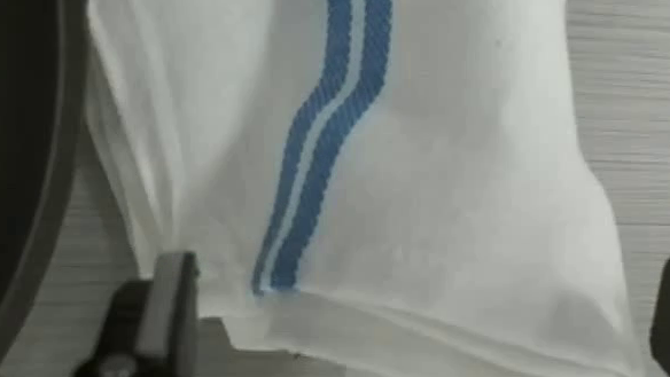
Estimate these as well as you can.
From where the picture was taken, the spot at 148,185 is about 23.5 centimetres away.
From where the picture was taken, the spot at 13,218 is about 20.8 centimetres away.
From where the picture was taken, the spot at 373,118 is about 21.2 centimetres away.
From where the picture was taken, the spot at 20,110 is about 21.0 centimetres away.
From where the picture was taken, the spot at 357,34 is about 21.6 centimetres away.
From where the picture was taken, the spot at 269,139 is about 22.6 centimetres away.
